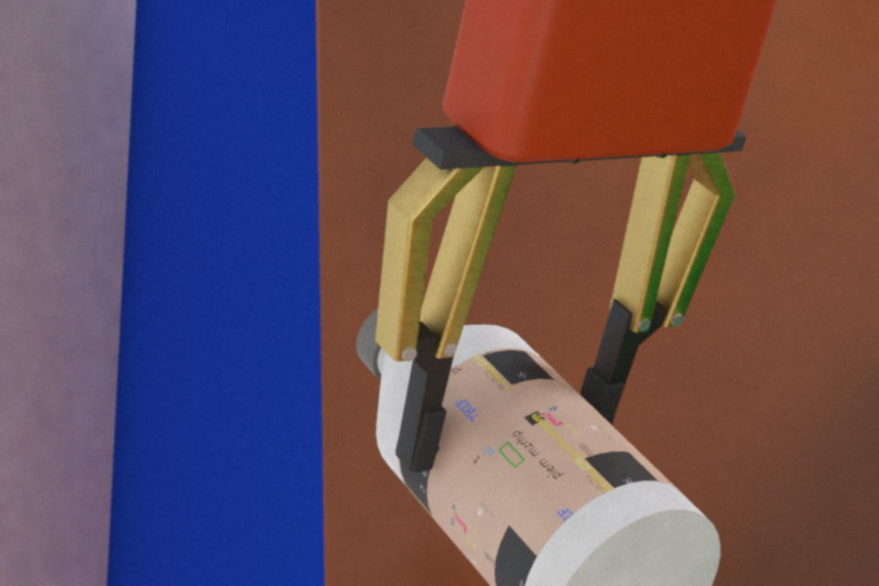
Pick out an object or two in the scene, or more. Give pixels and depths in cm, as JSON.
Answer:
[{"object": "bottle", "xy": [540, 475], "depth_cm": 54.9}]

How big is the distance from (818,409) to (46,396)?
0.777m

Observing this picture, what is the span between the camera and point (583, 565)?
52.6 cm

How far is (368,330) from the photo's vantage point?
2.119 feet

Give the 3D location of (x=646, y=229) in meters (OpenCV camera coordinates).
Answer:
(0.069, -0.021, 0.579)

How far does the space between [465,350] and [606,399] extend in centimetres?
5.3

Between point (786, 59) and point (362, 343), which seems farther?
point (786, 59)

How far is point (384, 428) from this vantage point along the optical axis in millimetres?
605

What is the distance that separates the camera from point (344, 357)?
2.592 feet

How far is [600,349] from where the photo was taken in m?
0.608

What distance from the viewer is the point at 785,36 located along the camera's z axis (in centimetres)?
86.3

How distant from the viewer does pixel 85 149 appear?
61.99 inches

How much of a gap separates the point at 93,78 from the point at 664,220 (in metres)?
1.141

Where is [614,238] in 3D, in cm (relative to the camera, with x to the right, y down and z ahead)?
(8.1, -2.5, 81.2)

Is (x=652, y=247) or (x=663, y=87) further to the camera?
(x=652, y=247)

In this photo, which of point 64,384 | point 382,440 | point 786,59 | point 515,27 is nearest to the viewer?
point 515,27

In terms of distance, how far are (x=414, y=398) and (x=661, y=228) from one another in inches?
3.87

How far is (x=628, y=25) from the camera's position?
1.655ft
